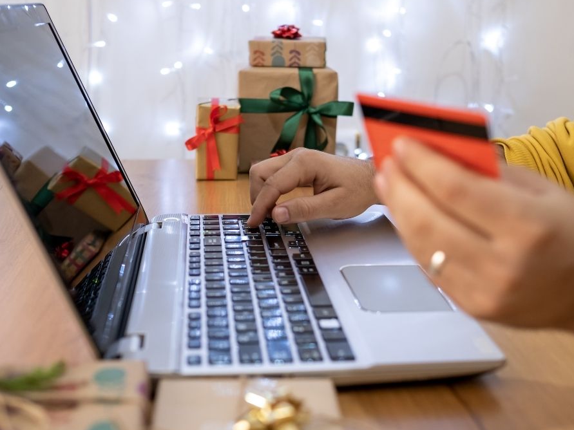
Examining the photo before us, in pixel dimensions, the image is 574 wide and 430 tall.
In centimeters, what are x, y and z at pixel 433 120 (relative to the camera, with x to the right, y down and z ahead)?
(9, -6, 43)

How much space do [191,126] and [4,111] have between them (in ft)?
4.57

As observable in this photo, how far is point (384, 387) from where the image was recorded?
52 cm

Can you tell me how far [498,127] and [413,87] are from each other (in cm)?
31

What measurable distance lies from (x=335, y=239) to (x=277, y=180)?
12 centimetres

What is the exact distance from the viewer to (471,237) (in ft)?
1.36

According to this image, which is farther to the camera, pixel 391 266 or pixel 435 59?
pixel 435 59

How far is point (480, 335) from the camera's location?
548 millimetres

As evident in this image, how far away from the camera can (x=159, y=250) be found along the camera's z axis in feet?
2.52

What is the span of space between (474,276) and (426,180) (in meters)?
0.07

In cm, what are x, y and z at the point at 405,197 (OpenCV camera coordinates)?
(8, -1, 44)

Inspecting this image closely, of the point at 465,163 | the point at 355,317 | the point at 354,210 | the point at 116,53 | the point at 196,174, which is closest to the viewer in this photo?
the point at 465,163

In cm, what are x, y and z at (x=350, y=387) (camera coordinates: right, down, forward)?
(5, 13, 52)

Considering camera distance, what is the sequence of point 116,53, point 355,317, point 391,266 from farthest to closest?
point 116,53, point 391,266, point 355,317

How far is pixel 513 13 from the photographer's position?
76.7 inches

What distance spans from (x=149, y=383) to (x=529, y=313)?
10.1 inches

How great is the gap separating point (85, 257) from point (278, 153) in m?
0.61

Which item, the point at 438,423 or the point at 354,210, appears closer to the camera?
the point at 438,423

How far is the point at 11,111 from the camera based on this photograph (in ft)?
2.02

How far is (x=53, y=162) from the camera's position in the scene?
67cm

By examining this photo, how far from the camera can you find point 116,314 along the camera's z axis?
1.94 feet

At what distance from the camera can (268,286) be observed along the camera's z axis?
65 centimetres

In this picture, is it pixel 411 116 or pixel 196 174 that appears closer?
pixel 411 116
